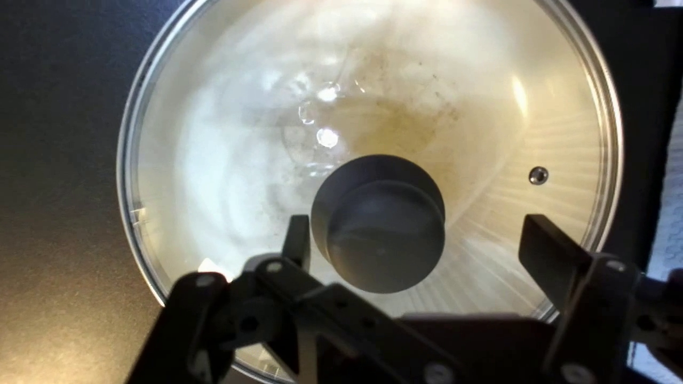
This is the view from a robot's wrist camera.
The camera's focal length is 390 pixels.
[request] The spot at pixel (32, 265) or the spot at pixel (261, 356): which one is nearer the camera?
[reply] The spot at pixel (261, 356).
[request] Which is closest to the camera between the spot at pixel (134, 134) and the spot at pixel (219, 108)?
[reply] The spot at pixel (134, 134).
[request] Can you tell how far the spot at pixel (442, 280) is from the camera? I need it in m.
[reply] 0.292 m.
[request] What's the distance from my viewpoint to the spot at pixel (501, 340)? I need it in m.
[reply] 0.089 m.
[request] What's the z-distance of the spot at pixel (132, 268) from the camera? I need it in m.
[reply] 0.298 m.
